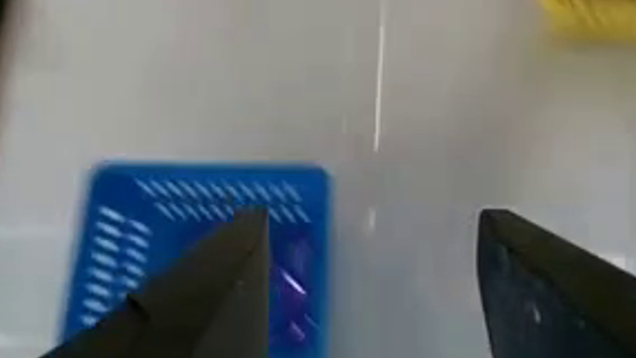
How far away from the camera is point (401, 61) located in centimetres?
38.0

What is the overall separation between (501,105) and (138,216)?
19.0 centimetres

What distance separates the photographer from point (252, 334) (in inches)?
3.50

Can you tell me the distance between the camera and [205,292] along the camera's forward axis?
78 millimetres

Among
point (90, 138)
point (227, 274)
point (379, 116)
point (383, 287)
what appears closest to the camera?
point (227, 274)

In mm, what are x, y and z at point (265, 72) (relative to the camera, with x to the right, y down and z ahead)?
(-29, -59, 393)

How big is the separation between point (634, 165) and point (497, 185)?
65 mm

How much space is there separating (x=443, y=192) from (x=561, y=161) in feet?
0.193

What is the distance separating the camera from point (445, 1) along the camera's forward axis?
0.385 metres

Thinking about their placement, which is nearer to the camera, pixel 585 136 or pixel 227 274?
pixel 227 274

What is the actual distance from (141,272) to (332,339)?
101 mm

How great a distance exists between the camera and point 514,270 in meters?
0.091

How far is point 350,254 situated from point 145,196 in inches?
4.05

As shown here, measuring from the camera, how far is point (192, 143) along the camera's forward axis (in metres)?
0.389

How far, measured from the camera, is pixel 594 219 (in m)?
0.341

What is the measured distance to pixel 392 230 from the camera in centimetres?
35.7

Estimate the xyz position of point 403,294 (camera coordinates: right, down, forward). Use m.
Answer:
(0.040, 0.054, 0.348)

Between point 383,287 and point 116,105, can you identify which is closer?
point 383,287

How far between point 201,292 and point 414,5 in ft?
1.098

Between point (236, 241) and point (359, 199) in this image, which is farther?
point (359, 199)

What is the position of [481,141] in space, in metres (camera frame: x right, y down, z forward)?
(0.082, -0.019, 0.361)

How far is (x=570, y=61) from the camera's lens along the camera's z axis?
363 mm

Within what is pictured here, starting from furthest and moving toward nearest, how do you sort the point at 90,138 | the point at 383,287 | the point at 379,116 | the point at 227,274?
the point at 90,138, the point at 379,116, the point at 383,287, the point at 227,274
